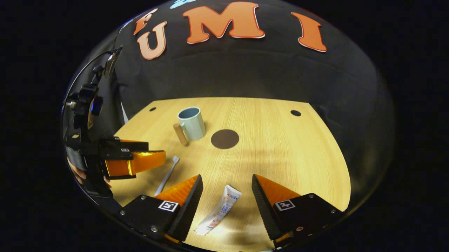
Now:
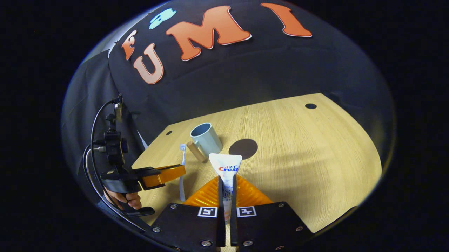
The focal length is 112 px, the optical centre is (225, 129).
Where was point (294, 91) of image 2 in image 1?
[285, 95]
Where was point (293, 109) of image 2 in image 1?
[278, 111]
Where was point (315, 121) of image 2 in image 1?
[296, 128]
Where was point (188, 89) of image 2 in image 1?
[183, 70]
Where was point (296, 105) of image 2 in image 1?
[282, 108]
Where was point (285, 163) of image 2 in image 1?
[261, 160]
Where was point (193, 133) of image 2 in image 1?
[180, 115]
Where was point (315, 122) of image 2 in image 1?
[296, 129]
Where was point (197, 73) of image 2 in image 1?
[198, 57]
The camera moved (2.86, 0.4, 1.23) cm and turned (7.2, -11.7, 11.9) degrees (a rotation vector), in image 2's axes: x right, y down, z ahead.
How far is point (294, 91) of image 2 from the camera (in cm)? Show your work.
In image 1: (285, 95)
Lens distortion: too large to triangulate
Estimated depth ≈ 45.7 cm
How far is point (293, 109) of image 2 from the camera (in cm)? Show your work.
In image 1: (278, 111)
Lens distortion: too large to triangulate
Estimated depth ≈ 41.6 cm
